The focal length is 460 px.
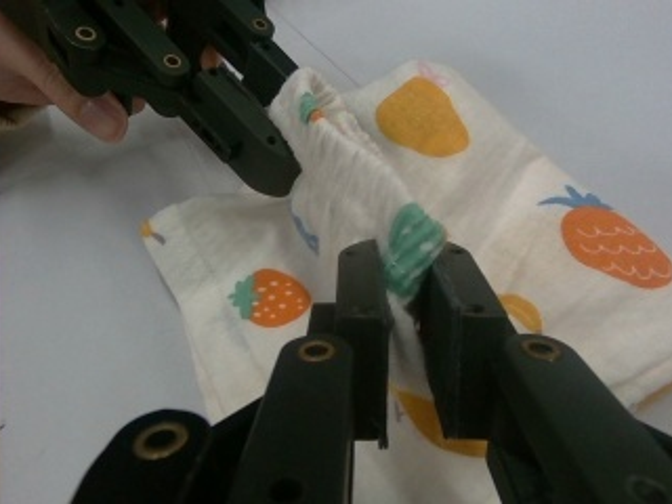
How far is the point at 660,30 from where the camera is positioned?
0.206 m

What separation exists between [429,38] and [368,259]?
19.9 centimetres

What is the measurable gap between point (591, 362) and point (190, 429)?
85 millimetres

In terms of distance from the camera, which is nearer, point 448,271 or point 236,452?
point 236,452

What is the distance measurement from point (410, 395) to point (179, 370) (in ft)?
0.338

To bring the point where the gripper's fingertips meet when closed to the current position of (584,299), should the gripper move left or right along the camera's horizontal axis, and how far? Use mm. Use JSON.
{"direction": "right", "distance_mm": 46}

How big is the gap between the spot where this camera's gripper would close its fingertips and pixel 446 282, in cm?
2.9

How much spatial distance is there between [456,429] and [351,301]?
0.090 ft

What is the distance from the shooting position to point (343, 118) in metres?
0.116

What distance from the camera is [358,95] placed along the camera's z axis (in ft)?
0.516

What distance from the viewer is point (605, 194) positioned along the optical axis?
6.45 inches

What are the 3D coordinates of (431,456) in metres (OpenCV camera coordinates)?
(0.022, 0.048, 0.105)

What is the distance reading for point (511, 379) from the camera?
0.214 ft

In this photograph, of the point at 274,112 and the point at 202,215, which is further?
the point at 202,215

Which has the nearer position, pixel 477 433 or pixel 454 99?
pixel 477 433

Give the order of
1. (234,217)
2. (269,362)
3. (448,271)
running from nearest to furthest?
(448,271), (269,362), (234,217)

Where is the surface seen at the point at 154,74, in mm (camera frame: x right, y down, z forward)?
(-54, -53, 137)

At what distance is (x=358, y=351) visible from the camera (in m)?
0.075

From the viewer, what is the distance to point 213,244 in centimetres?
19.0

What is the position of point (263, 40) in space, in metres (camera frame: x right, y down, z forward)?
(-0.024, -0.070, 0.152)

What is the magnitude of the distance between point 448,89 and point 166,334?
0.451ft

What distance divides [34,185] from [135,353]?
14.3cm

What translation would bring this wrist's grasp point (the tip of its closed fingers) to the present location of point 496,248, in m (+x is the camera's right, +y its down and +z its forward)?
(0.032, -0.007, 0.017)

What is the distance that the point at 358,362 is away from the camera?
76 millimetres

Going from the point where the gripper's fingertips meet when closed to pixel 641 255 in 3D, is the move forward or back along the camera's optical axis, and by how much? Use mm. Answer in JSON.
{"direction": "forward", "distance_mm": 20}

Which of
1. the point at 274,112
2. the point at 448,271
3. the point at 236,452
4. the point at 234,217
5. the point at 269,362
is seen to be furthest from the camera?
the point at 234,217

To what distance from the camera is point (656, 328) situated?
10.6cm
